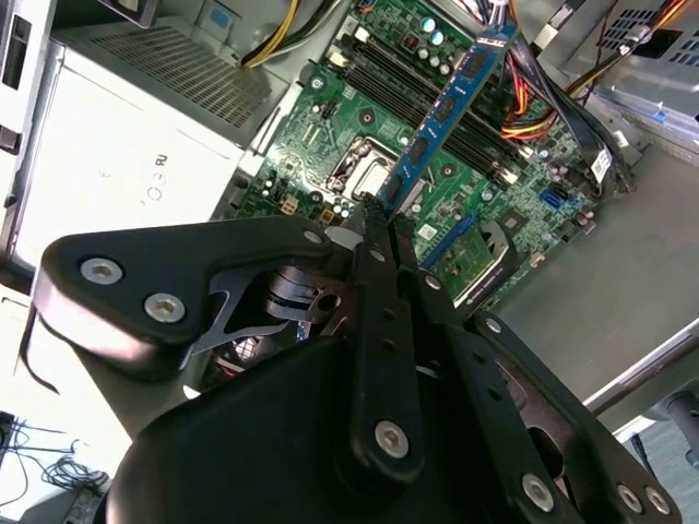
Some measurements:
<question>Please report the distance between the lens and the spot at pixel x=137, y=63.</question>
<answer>About 18.9cm.</answer>
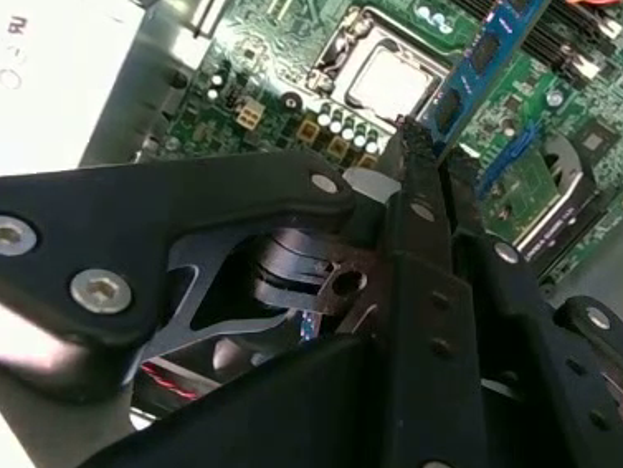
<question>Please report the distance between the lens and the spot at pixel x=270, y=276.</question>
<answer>About 11.4cm.</answer>
